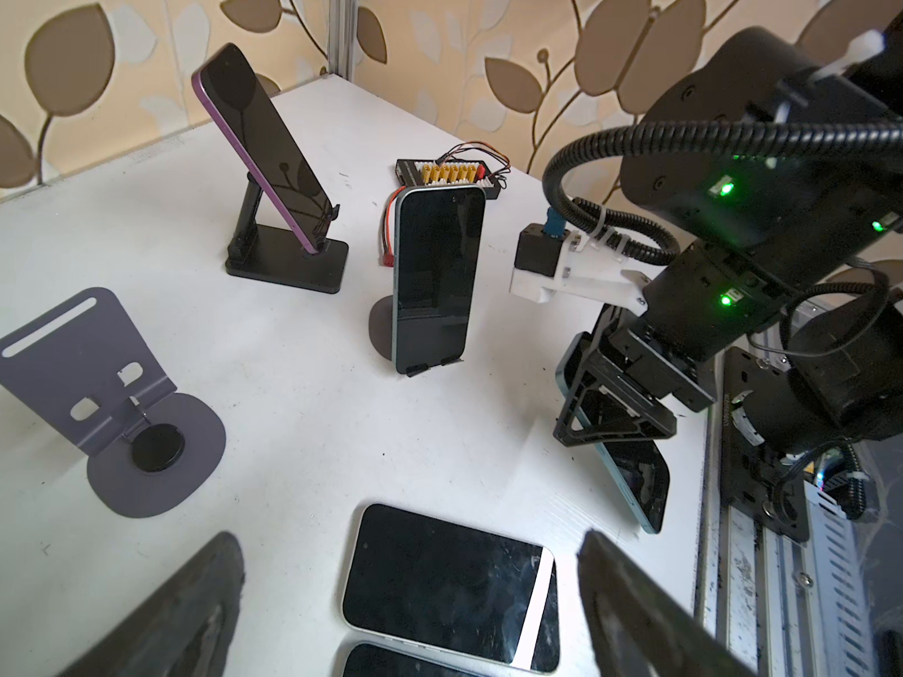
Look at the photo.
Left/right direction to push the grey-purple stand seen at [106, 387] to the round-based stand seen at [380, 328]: right.
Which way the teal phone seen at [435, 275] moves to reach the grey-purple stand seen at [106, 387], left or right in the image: left.
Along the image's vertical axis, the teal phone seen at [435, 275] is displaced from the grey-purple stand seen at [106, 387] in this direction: up.
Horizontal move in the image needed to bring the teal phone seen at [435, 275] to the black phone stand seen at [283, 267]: left.
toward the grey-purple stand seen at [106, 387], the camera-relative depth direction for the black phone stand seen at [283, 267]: closer
